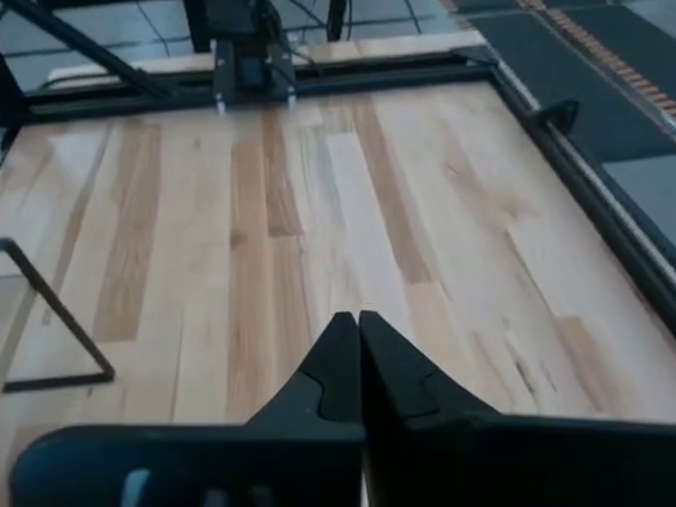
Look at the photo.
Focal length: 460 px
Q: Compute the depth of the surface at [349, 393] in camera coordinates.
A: 7.0 cm
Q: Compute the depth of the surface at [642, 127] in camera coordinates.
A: 227.6 cm
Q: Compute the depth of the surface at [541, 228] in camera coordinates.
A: 52.0 cm
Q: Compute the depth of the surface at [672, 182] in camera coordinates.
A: 199.6 cm
